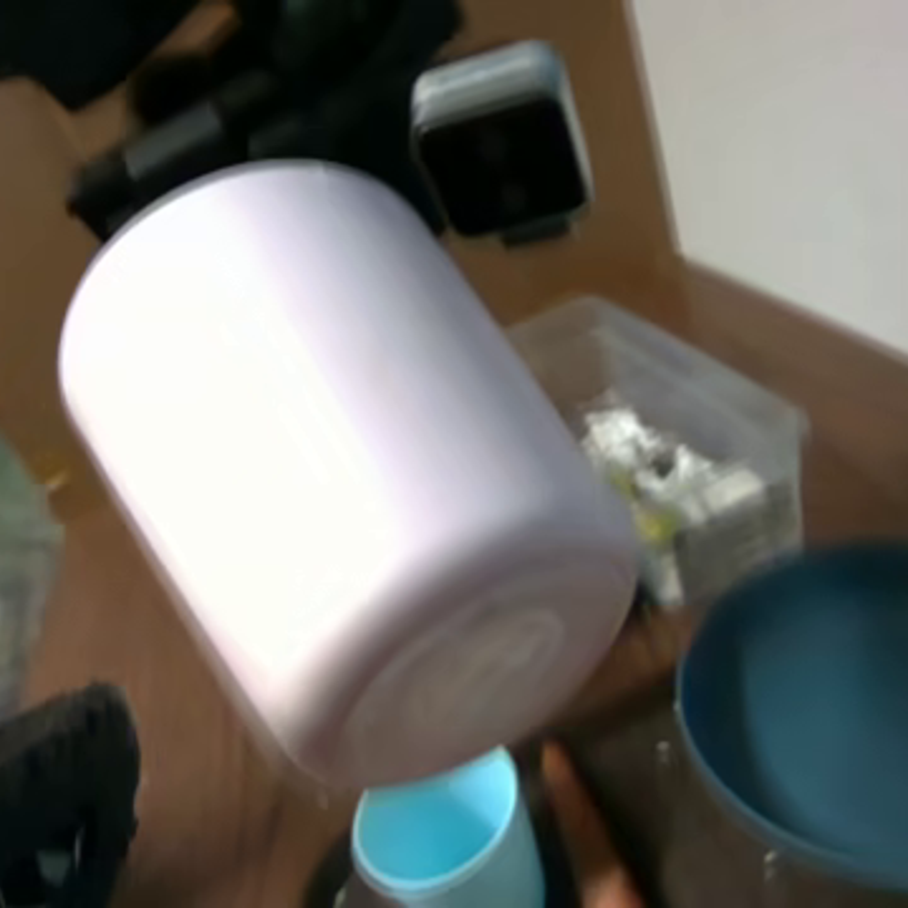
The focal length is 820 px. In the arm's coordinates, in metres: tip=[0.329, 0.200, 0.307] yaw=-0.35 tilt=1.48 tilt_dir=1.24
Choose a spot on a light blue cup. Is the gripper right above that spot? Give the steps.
Light blue cup: pixel (442, 836)
Where the gripper would land: below the image
Error right in the image ≈ -0.117 m
Error up in the image ≈ 0.179 m
Image right, in the arm's axes = (cos(yaw), sin(yaw)) = (cos(-0.35), sin(-0.35)) = (0.939, -0.343)
Image up, in the arm's axes = (-sin(yaw), cos(yaw)) = (0.343, 0.939)
Move = error right × image right + error up × image up = -0.117 × (0.939, -0.343) + 0.179 × (0.343, 0.939) = (-0.048, 0.208) m
Goal = tip + move = (0.329, 0.200) + (-0.048, 0.208) = (0.281, 0.408) m
Length of the move = √((-0.048)² + 0.208²) = 0.213 m
Lined up (within 0.02 m)? 0.213 ≥ 0.02, so no
